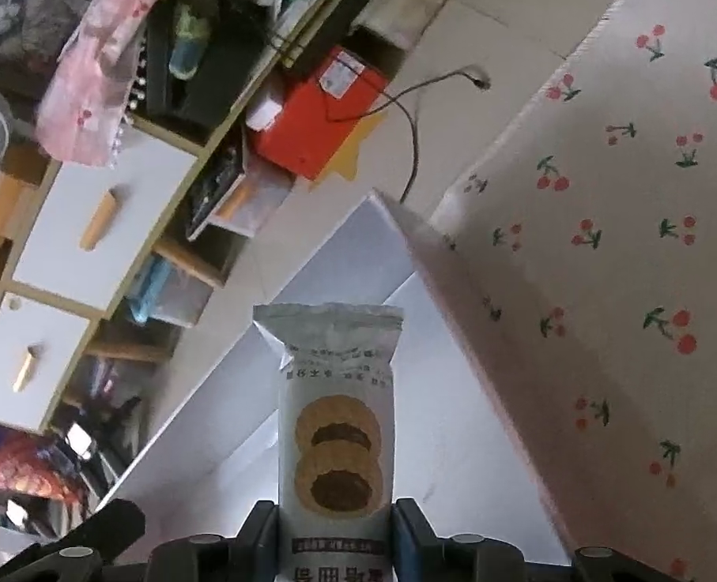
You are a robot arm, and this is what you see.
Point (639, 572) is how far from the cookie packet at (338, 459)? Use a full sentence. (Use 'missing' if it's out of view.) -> Between the cookie packet at (338, 459) and point (639, 572), the distance is 6.5 cm.
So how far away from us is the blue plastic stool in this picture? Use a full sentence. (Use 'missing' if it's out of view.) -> missing
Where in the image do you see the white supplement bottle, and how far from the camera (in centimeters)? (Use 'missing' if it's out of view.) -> missing
